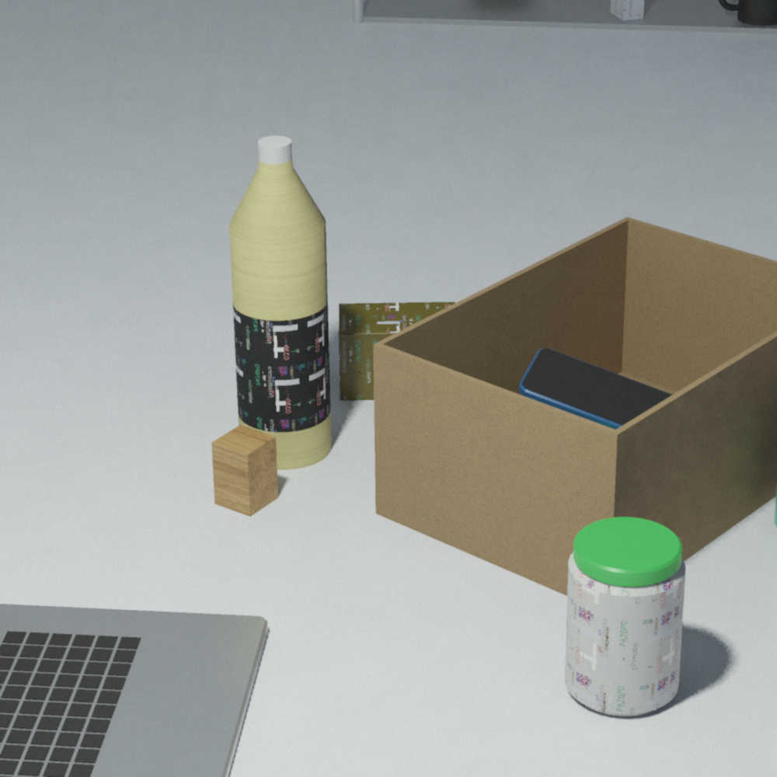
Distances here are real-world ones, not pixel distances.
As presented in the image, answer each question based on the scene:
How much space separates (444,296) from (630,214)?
1.077 ft

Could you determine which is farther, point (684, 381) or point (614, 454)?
point (684, 381)

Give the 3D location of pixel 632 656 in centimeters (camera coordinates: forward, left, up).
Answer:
(163.0, -18.6, -20.3)

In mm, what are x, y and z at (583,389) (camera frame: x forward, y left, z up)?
(1940, -176, -1)

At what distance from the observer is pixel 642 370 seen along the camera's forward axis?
7.126 feet

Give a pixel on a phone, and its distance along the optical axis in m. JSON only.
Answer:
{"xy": [587, 389], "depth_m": 1.941}

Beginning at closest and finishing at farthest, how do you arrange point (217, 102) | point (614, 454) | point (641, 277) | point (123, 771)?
point (123, 771) → point (614, 454) → point (641, 277) → point (217, 102)

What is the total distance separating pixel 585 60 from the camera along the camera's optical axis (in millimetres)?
3098

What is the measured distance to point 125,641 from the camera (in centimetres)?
173.9

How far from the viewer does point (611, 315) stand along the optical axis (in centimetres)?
214.4

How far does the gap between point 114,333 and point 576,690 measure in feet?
2.673

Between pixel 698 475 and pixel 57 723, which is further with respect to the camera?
pixel 698 475

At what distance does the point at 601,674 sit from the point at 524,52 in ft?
5.424

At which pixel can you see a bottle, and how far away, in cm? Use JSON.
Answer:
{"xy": [281, 310], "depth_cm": 194.5}

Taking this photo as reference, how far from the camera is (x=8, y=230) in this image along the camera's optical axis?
255.0 cm

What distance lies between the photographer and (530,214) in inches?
101.50

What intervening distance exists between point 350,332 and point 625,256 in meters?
0.284

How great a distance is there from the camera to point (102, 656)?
1.719m

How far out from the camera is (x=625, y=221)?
2.113 m
